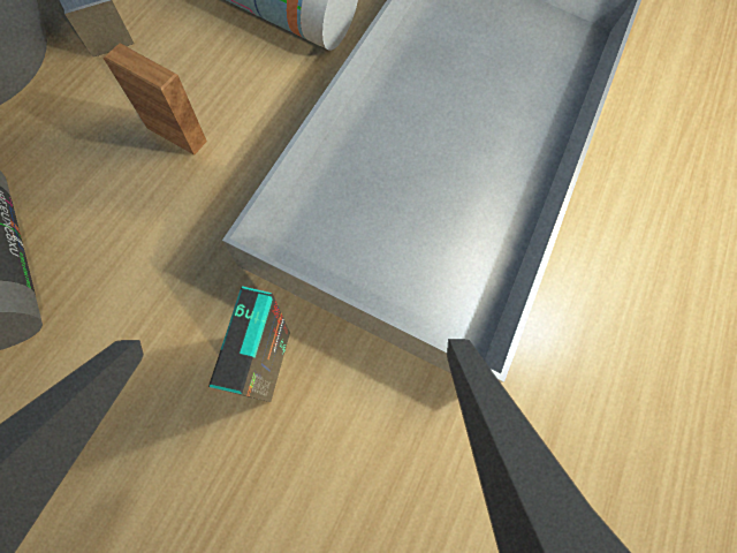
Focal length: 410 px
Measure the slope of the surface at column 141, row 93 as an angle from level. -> about 90°
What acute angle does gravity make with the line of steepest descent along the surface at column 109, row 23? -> about 0°
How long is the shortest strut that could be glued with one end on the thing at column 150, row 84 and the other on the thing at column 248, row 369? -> about 11.2 centimeters
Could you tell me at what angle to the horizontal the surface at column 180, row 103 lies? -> about 90°
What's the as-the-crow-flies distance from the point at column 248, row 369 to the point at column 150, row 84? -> about 14.7 centimeters
